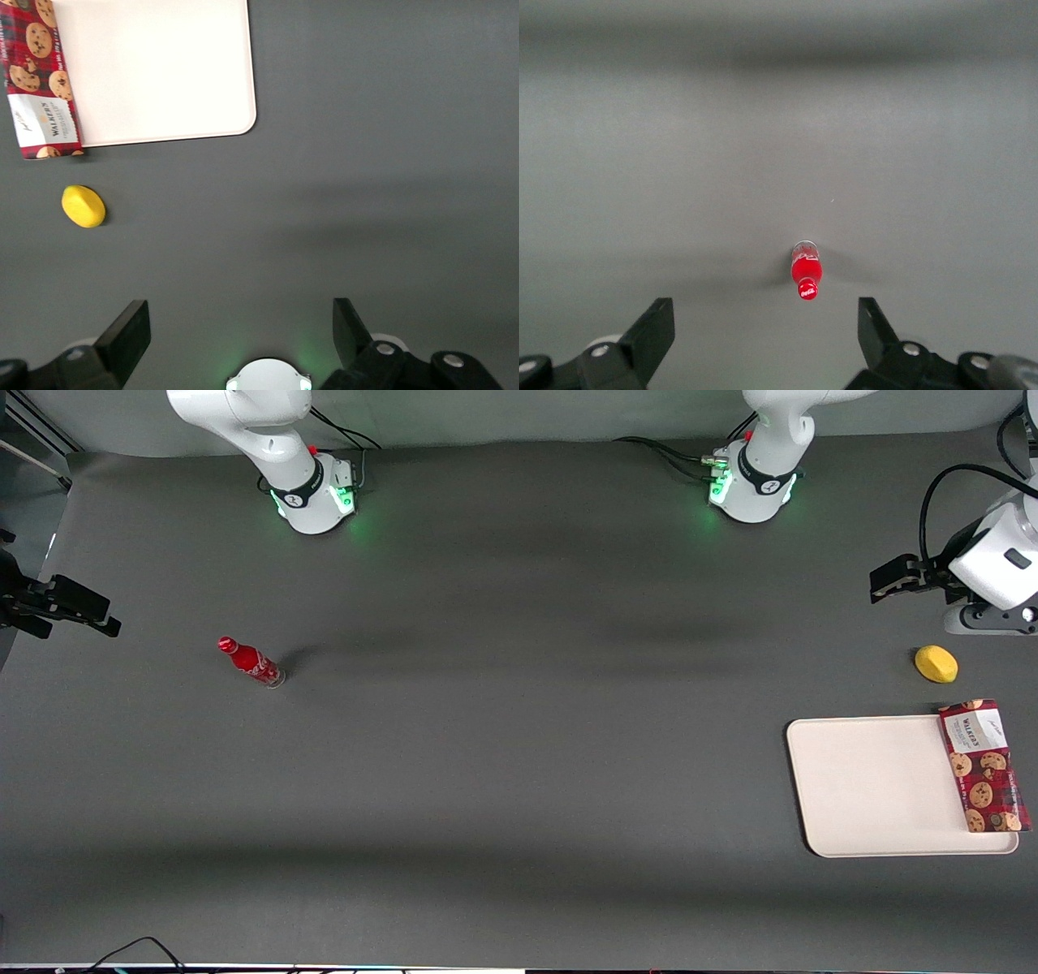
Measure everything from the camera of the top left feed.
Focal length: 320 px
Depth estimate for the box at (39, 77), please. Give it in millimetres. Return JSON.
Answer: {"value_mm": 492}
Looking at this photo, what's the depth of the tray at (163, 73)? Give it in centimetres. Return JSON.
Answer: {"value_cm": 52.2}
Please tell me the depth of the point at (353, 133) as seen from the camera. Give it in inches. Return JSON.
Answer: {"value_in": 21.3}
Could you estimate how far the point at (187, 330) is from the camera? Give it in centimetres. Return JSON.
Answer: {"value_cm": 67.5}
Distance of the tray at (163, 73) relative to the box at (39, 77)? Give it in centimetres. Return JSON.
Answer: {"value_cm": 19.0}
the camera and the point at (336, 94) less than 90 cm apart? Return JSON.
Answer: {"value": true}
